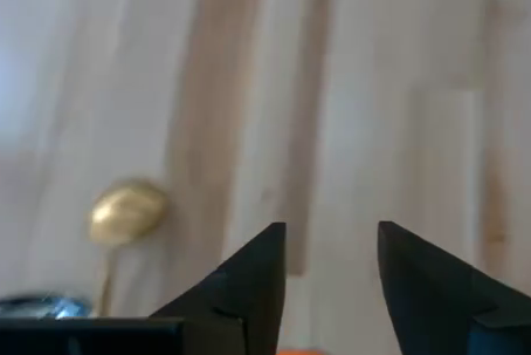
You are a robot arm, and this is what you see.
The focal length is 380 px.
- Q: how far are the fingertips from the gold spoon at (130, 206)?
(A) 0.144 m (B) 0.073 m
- (A)
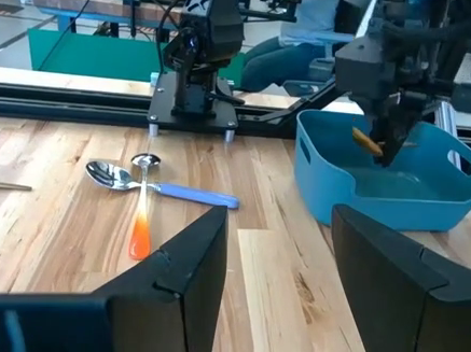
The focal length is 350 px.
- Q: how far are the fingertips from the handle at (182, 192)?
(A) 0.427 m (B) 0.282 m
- (B)
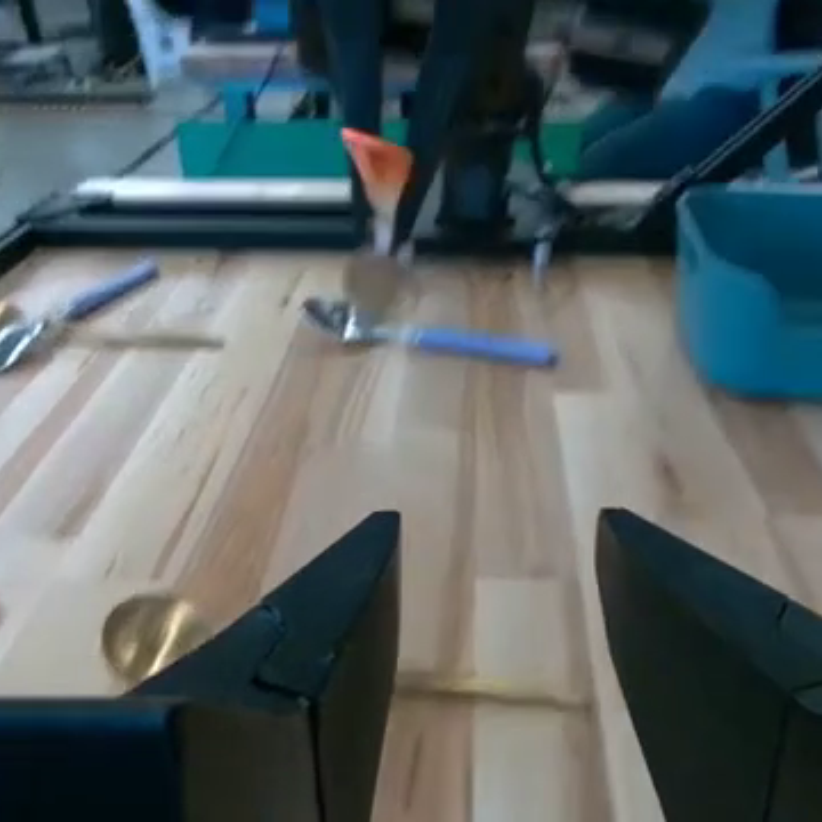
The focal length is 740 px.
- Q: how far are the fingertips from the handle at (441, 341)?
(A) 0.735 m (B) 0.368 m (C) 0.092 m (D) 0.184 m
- (B)
